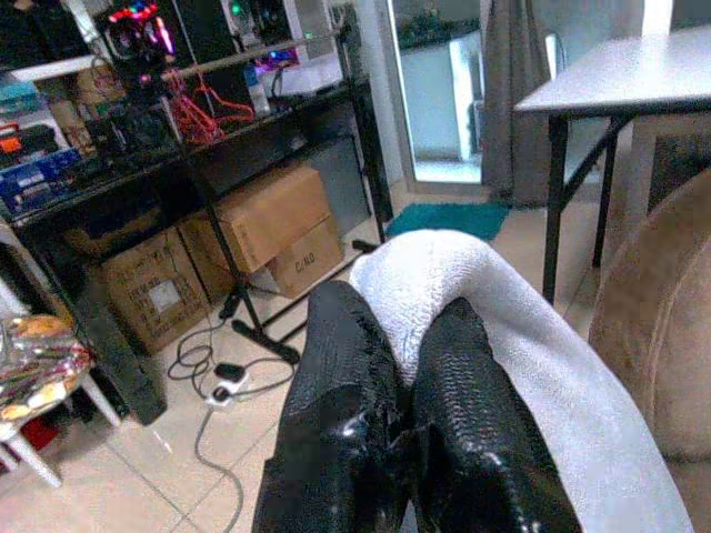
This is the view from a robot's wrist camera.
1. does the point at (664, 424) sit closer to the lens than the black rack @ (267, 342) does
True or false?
True.
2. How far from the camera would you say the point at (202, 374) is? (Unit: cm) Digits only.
145.3
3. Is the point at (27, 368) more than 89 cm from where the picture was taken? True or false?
True.
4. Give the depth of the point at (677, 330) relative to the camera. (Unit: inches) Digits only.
19.4
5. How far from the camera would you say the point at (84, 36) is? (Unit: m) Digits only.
1.484
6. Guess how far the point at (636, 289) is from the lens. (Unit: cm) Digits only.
51.9
